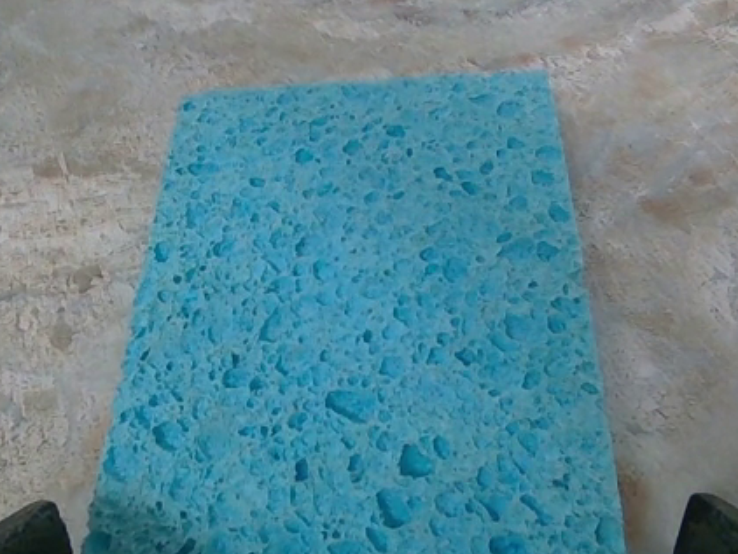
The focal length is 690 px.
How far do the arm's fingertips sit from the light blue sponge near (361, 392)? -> Approximately 20 millimetres
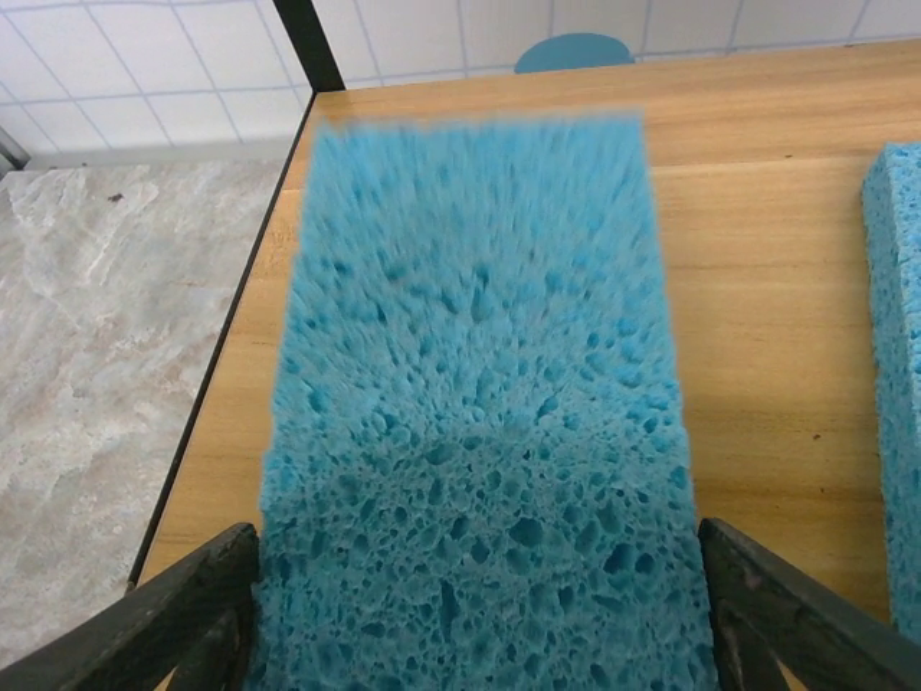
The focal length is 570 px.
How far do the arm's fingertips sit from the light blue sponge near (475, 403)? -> Approximately 25 millimetres
